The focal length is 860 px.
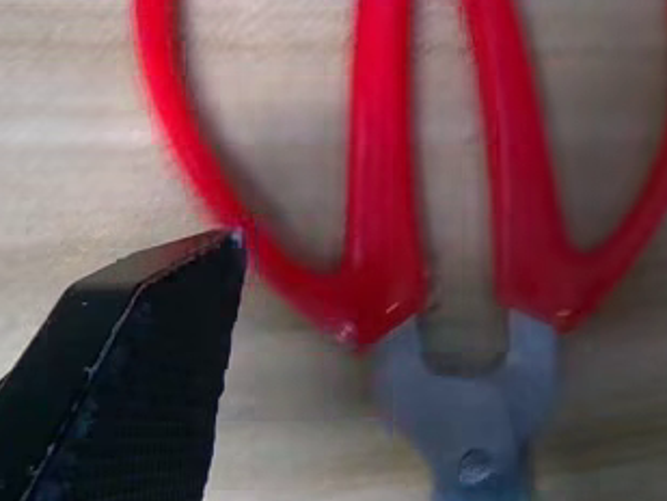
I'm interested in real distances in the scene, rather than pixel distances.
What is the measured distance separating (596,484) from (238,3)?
93 mm

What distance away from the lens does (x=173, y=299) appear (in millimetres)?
84

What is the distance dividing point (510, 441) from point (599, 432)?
0.015 metres

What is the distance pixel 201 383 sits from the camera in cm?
9.1

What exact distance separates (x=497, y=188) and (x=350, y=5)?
40 mm

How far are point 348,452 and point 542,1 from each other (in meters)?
0.079

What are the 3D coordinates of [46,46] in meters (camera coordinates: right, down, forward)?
(-0.044, -0.032, 0.138)

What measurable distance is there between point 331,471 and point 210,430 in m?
0.035

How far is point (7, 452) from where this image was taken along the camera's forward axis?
0.066m

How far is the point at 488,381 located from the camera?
0.405ft

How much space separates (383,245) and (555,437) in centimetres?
3.8

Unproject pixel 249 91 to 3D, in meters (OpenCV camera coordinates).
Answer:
(-0.013, -0.025, 0.136)

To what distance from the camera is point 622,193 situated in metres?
0.133

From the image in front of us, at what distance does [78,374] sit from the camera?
0.070 meters

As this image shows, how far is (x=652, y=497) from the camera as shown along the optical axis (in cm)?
12.3

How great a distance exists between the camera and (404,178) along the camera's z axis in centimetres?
12.7

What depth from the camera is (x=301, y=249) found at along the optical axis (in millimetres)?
131

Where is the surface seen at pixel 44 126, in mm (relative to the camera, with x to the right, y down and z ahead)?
(-44, -19, 136)
